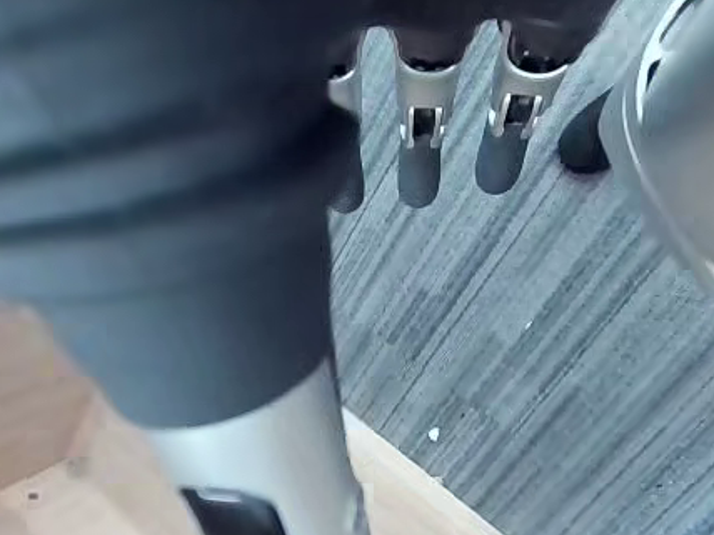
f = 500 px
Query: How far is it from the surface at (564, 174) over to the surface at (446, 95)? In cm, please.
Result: 46.5
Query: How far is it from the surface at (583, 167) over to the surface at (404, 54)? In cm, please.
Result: 48.1
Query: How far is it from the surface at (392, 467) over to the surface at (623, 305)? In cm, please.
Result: 33.3
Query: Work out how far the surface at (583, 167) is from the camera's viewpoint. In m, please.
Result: 0.547
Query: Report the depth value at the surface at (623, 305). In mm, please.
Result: 548
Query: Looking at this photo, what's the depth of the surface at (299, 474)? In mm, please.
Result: 54
